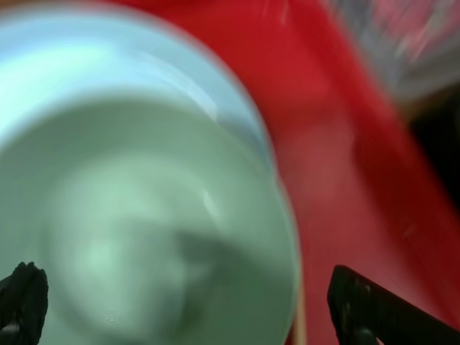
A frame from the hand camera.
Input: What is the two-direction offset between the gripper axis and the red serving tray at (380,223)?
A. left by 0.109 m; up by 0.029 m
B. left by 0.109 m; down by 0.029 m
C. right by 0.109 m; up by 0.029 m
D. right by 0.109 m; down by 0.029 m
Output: D
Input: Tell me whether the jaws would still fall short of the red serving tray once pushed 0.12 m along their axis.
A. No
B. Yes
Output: A
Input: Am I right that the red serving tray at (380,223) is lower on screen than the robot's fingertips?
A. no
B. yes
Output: A
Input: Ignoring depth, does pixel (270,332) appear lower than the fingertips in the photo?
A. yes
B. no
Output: A
